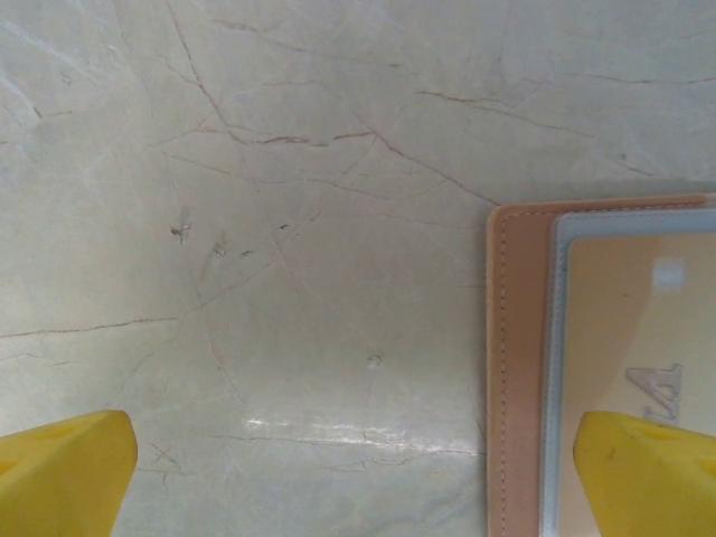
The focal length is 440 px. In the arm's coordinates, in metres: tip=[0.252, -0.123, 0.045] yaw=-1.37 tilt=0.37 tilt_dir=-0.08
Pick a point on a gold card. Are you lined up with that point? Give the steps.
Gold card: at (627, 324)
Spot straight below the gripper: (343, 386)
Gap right in the picture ≈ 0.078 m
Gap up in the picture ≈ 0.017 m
Picture right, in the arm's axes = (cos(yaw), sin(yaw)) = (cos(-1.37), sin(-1.37)) = (0.199, -0.980)
Picture up, in the arm's axes = (-sin(yaw), cos(yaw)) = (0.980, 0.199)
Move = gap right × picture right + gap up × picture up = 0.078 × (0.199, -0.980) + 0.017 × (0.980, 0.199) = (0.032, -0.073) m
New position = tip + move = (0.252, -0.123) + (0.032, -0.073) = (0.284, -0.196) m
Length of the move = √(0.032² + (-0.073)²) = 0.080 m
Lined up (within 0.02 m)? 0.080 ≥ 0.02, so no
